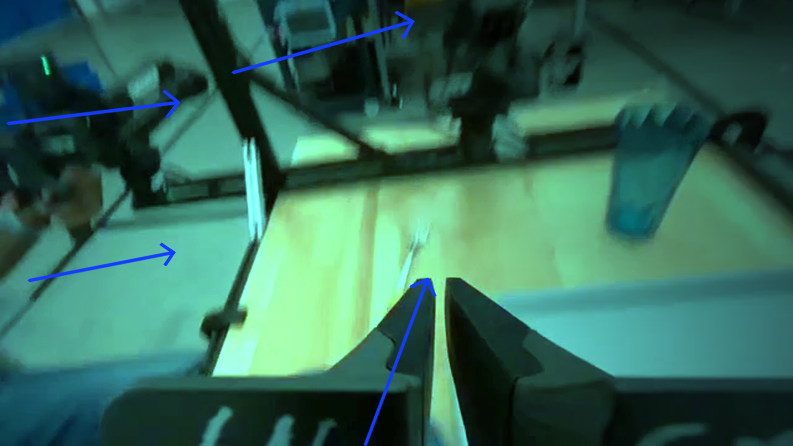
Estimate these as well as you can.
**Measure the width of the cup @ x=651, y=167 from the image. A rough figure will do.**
approx. 79 mm

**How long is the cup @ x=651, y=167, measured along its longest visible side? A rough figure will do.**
approx. 161 mm

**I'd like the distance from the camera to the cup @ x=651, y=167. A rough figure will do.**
approx. 445 mm

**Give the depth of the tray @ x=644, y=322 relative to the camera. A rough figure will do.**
approx. 417 mm

